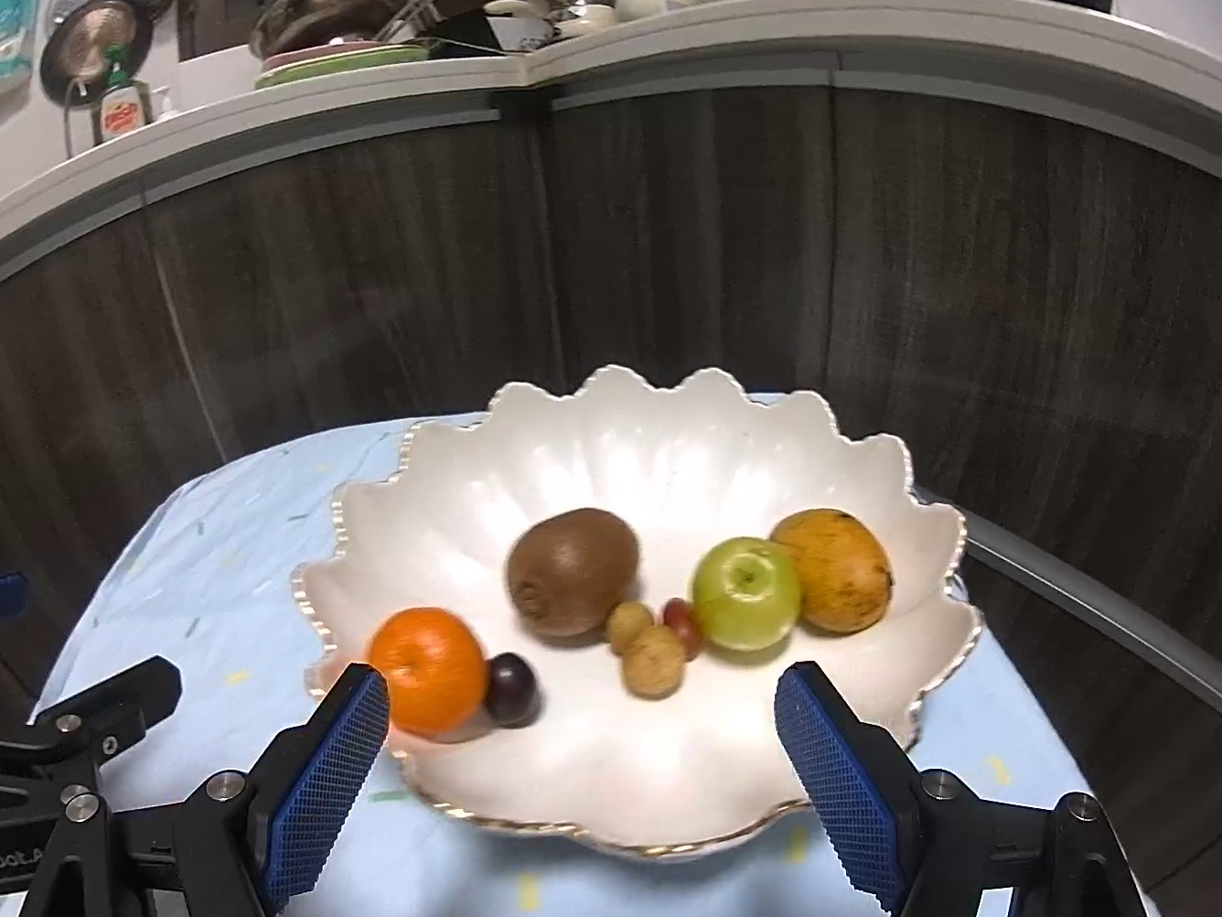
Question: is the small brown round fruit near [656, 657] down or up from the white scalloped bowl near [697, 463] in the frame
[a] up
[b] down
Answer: [b] down

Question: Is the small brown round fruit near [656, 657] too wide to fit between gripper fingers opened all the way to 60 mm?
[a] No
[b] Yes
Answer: [a] No

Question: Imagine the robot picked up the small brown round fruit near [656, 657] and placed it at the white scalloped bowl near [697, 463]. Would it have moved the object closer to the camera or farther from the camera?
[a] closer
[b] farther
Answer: [b] farther

